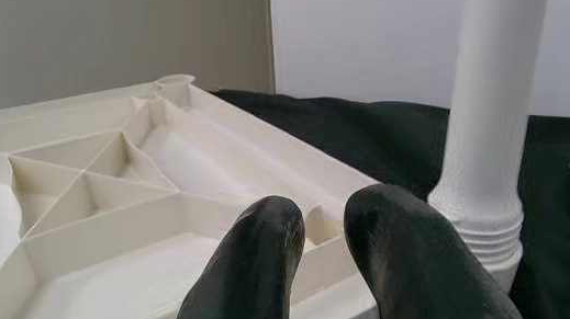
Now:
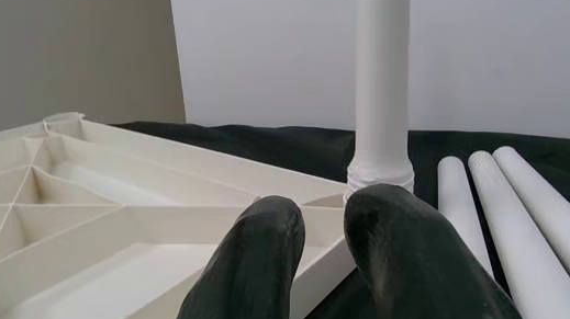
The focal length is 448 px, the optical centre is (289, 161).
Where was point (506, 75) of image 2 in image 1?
out of view
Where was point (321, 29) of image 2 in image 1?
[425, 2]
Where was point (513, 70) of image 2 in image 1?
out of view
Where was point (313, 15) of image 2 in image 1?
out of view
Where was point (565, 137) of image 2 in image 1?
out of view
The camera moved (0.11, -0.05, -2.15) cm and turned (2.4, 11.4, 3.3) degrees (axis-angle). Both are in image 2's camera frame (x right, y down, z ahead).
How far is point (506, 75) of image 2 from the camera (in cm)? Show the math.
Same point in image 1: out of view, so can't triangulate
Depth ≈ 51.6 cm
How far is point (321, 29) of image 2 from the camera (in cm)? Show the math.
Same point in image 1: (425, 2)
Lens distortion: small
Without the rotation = (425, 2) rotated by (-2.4, -11.4, -3.3) degrees = (323, 24)
Shift in y = 24 - 29 = -5 px, too small to triangulate
Depth ≈ 58.3 cm
